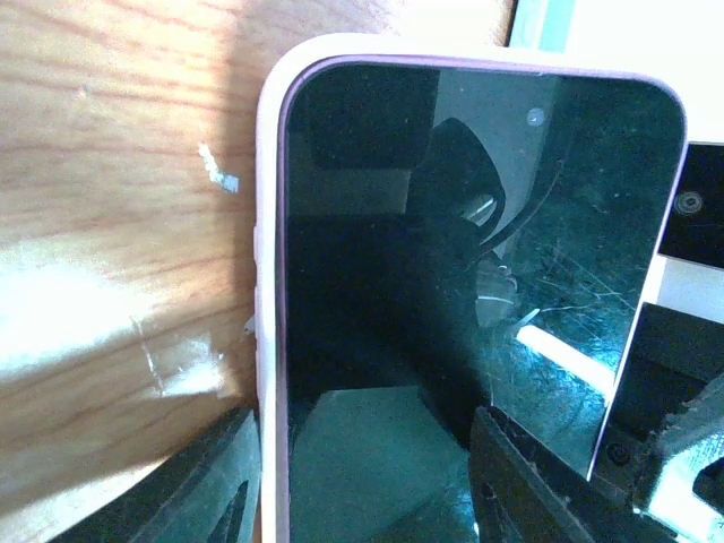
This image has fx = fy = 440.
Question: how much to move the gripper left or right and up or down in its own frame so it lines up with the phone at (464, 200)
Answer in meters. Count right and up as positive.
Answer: 0.020, 0.048

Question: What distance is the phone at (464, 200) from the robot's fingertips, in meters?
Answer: 0.053

